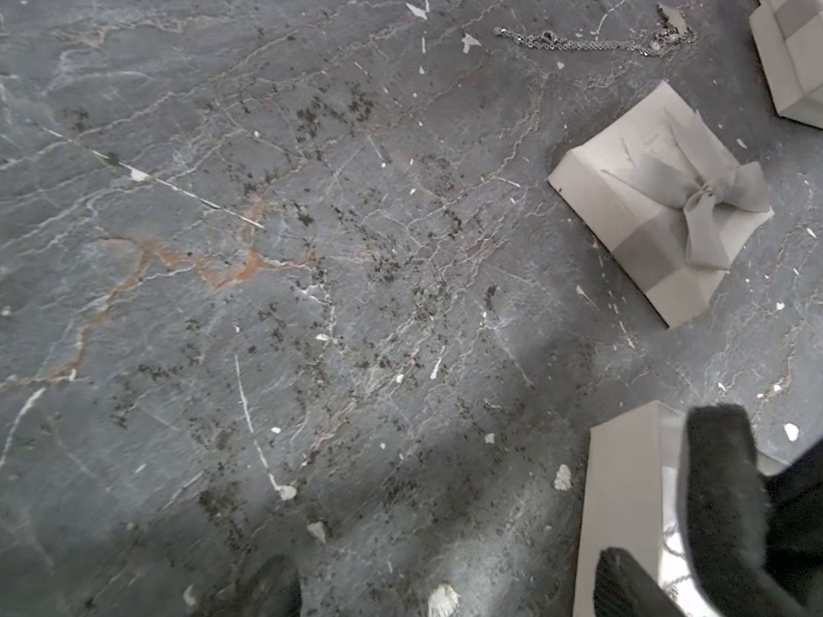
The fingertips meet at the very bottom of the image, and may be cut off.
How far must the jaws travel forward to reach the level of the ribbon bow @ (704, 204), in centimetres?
11.1
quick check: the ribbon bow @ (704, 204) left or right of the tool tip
right
